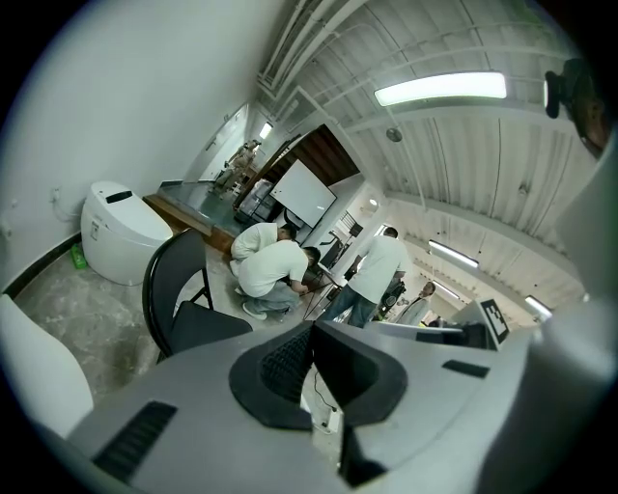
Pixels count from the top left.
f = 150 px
Q: How far off is the point at 218,251 from whoever took this picture?
A. 191 centimetres
B. 60 centimetres
C. 107 centimetres
D. 33 centimetres
A: A
Q: What is the Euclidean distance between the point at 335,202 and the point at 408,195?
A. 547 centimetres
B. 292 centimetres
C. 156 centimetres
D. 84 centimetres
A: C
Q: How far from the point at 218,251 is the point at 391,205?
A. 364 centimetres
B. 757 centimetres
C. 175 centimetres
A: A
Q: Is the point at 215,139 nearer to the point the photo was taken from than the point at 176,277?
A. Yes
B. No
A: B
